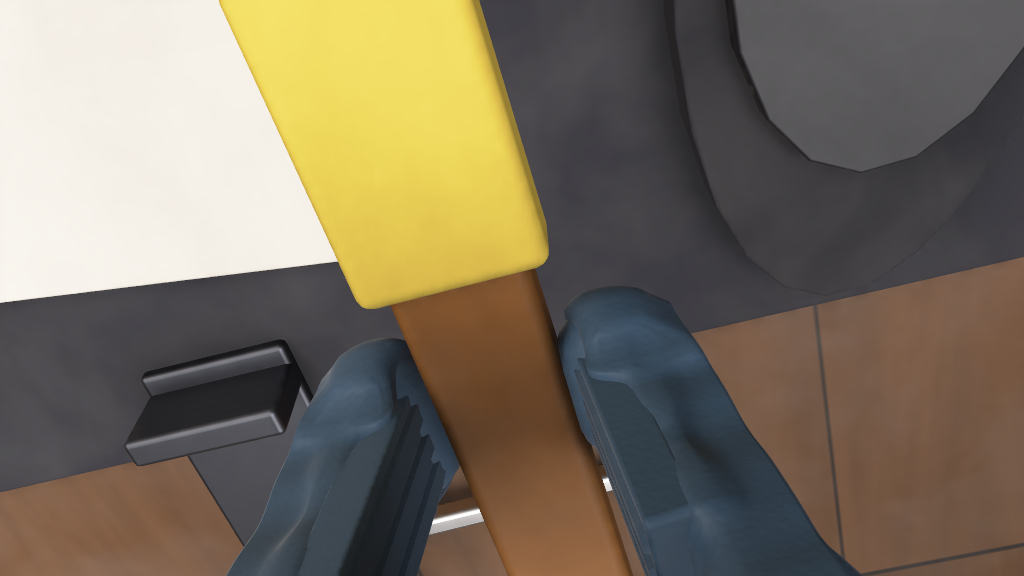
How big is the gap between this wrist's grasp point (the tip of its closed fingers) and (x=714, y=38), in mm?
127

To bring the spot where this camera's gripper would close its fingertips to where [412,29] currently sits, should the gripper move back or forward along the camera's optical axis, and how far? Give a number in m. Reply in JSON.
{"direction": "back", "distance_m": 0.037}

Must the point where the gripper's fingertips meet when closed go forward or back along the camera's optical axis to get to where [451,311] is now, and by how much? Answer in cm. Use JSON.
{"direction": "back", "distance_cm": 1.7}

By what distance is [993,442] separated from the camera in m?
0.306

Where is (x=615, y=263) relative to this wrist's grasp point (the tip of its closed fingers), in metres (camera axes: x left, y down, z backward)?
(-0.032, -0.021, -0.140)

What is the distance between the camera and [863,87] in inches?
8.28

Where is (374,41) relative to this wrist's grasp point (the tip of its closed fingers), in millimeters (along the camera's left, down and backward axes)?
(13, -37, 37)

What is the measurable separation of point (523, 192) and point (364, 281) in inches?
0.84

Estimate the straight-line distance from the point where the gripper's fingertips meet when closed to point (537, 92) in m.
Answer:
0.130

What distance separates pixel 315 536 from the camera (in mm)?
93

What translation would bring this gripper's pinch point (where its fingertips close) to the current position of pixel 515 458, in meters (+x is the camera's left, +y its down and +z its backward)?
(-0.001, 0.010, 0.004)

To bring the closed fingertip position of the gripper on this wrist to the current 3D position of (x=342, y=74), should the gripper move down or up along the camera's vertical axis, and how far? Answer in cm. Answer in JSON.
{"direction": "up", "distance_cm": 3.5}

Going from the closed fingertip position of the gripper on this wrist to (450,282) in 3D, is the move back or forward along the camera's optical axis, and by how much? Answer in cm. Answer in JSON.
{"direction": "back", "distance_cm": 2.2}

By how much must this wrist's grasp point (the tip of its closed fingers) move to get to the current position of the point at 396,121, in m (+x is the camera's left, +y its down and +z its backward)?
(0.011, -0.030, 0.032)

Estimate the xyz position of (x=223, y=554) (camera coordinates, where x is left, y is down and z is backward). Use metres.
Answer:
(0.110, 0.102, -0.330)

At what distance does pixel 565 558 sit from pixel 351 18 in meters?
0.084

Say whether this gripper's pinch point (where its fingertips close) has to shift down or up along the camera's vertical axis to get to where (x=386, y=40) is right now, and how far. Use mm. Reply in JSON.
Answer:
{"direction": "up", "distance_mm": 38}

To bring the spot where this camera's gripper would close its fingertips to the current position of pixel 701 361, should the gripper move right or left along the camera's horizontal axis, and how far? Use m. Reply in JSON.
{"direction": "right", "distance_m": 0.023}

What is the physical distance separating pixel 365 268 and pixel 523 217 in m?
0.019

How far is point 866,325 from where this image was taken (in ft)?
0.918
